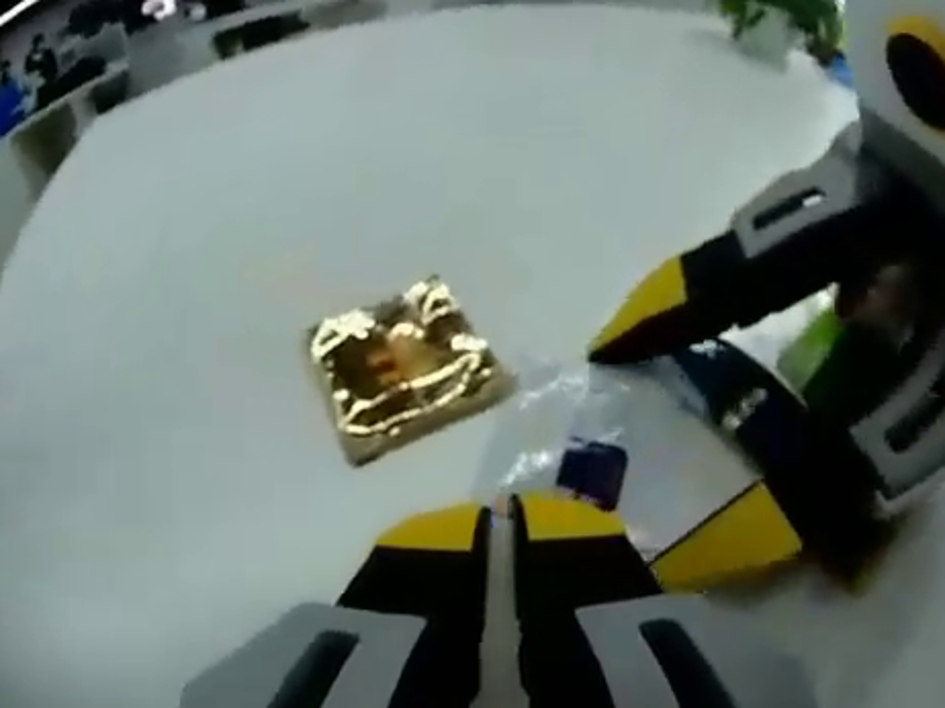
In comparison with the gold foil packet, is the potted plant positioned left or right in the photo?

Right

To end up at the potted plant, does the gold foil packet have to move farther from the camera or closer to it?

Farther

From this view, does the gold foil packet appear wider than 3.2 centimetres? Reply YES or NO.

YES

